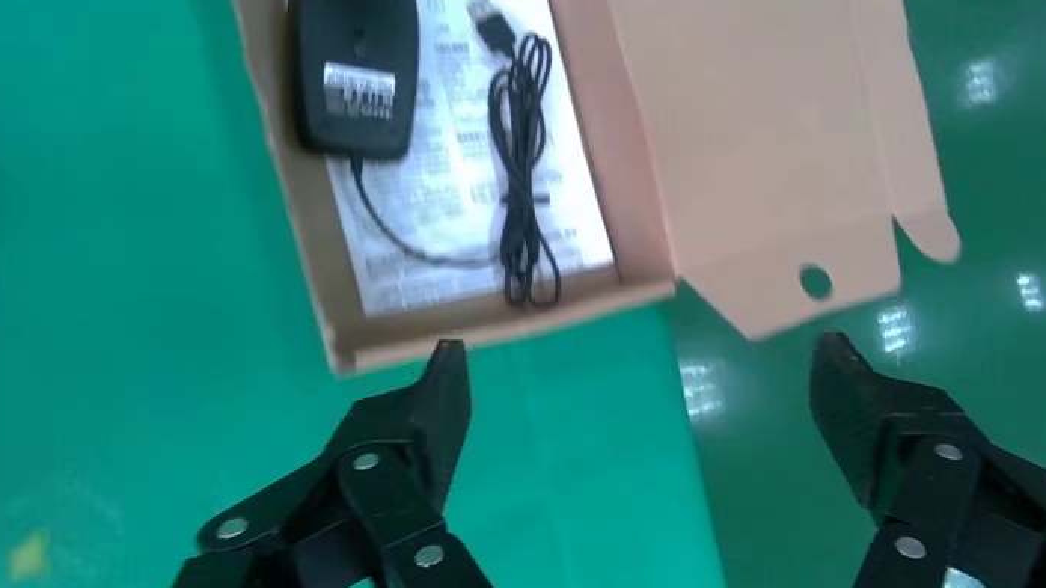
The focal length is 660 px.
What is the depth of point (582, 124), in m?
0.381
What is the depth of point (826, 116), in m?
0.419
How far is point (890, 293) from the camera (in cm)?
44.2
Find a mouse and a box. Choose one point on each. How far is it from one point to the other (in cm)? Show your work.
Mouse: pixel (353, 0), depth ≈ 29.9 cm
Box: pixel (743, 77), depth ≈ 38.7 cm
Gap in the image plane ≈ 19.8 cm
Depth gap = 38.7 - 29.9 = 8.8 cm
Distance = √(gap in the image plane² + depth gap²) = √(19.8² + 8.8²) = 21.7 cm
